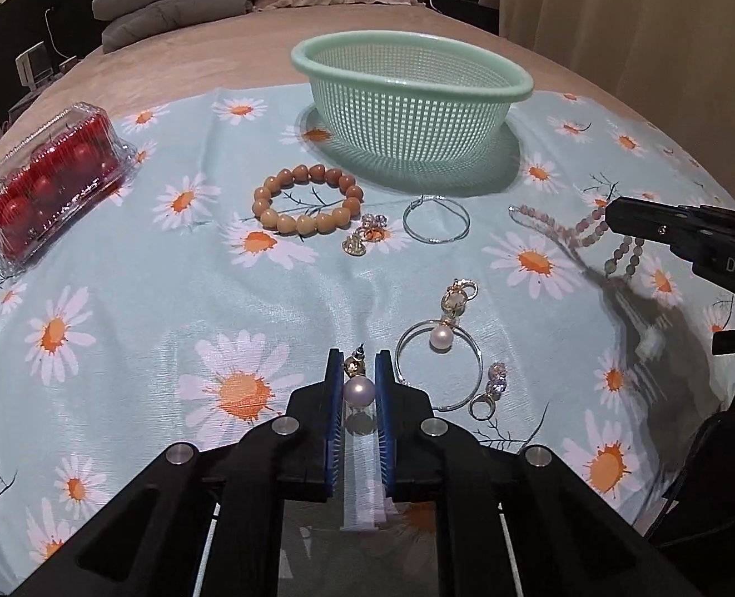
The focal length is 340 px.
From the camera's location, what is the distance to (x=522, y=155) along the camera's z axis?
285 millimetres

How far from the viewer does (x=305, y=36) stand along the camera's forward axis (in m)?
0.53

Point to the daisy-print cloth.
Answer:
[135, 314]

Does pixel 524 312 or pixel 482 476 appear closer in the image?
pixel 482 476

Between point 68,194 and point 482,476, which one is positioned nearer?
point 482,476

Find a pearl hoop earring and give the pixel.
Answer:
(442, 337)

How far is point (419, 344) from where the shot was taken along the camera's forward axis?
0.17 metres

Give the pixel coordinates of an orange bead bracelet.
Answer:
(308, 206)

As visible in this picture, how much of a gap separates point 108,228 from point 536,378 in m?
0.30

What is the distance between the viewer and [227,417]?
13.5 centimetres

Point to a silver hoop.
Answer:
(436, 218)

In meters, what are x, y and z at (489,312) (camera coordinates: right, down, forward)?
(0.066, 0.008, 0.178)

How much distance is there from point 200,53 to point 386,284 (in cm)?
62.4

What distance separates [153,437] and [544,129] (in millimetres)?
435

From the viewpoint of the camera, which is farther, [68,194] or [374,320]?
[68,194]

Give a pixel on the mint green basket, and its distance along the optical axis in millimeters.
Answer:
(411, 98), 185 millimeters

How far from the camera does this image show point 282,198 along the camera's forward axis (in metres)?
0.23

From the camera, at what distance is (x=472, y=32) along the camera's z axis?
69.2 cm

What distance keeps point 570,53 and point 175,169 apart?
1585 millimetres

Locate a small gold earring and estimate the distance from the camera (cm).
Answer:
[366,237], 20.8 cm

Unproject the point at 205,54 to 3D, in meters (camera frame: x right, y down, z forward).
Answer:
(-0.297, -0.447, 0.461)

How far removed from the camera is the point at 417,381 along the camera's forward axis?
155mm

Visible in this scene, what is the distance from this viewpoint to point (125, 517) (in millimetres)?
45
